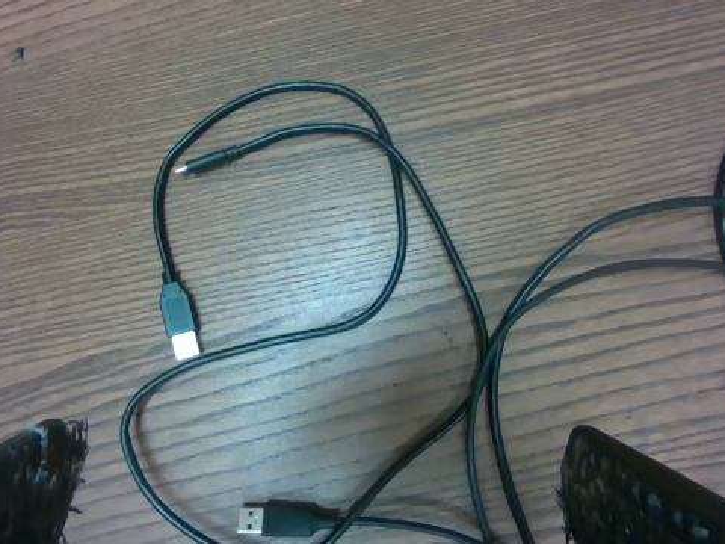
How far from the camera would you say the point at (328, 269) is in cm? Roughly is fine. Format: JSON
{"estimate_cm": 26}

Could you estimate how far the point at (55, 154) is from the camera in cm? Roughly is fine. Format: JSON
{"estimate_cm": 28}

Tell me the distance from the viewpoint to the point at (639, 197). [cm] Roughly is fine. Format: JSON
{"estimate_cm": 27}

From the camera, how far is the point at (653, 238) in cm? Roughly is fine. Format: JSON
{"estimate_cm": 26}

